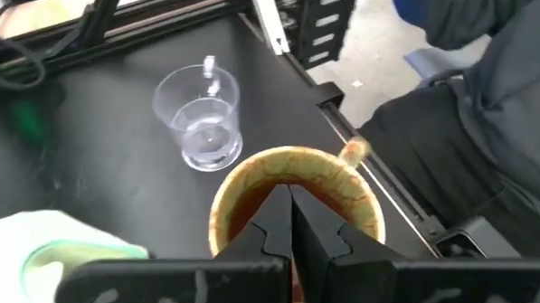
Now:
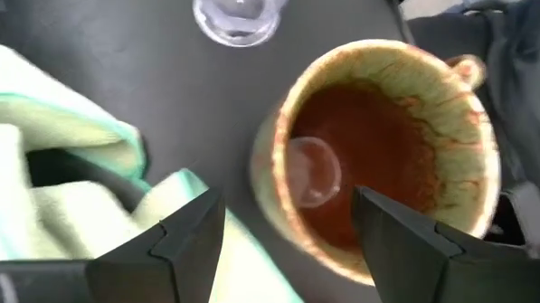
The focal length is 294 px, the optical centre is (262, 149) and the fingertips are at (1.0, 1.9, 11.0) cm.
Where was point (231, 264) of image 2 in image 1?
out of view
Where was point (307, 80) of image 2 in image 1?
[226, 186]
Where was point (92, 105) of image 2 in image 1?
[113, 238]
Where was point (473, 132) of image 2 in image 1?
[359, 190]
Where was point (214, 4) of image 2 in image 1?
[192, 149]
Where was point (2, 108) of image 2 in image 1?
[53, 251]
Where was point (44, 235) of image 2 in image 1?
out of view
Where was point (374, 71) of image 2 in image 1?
[283, 167]
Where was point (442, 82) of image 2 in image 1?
[327, 163]
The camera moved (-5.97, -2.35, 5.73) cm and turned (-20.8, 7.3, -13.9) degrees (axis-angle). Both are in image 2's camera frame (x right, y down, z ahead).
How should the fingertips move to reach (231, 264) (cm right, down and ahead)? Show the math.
In image 1: out of view, so can't triangulate
Depth by eye: about 20.1 cm
Right of the camera = (x - centre x) * depth / focal length = (231 - 262) * 20.1 / 294 = -2.1 cm
Down from the camera = (y - centre y) * depth / focal length = (264 - 149) * 20.1 / 294 = 7.9 cm
From the fingertips = (right, down, depth) - fingertips = (-2.1, 7.9, 20.1) - (1.0, 1.9, 11.0) = (-3.1, 6.0, 9.1) cm
Is that point where the fingertips would close? no
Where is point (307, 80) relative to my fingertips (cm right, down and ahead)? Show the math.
In image 1: (226, 186)
Lens distortion: small
Corrected for the turn = (226, 186) rotated by (20.8, -7.3, 13.9) degrees = (191, 63)
Shift in x = 191 - 307 = -116 px
Pixels from centre = 191 - 262 = -71 px
Depth = (focal length * move right - pixels from centre * move ahead) / shift = (294 * (-5.97) - (-71) * 5.73) / (-116) = (-1755.18 - (-406.83)) / (-116) = -1348.35 / (-116) = 11.6 cm
Right of the camera = (x - centre x) * depth / focal length = (307 - 262) * 11.6 / 294 = 1.8 cm
Down from the camera = (y - centre y) * depth / focal length = (80 - 149) * 11.6 / 294 = -2.7 cm
From the fingertips = (right, down, depth) - fingertips = (1.8, -2.7, 11.6) - (1.0, 1.9, 11.0) = (0.8, -4.6, 0.6) cm
Is that point where the fingertips would close? no
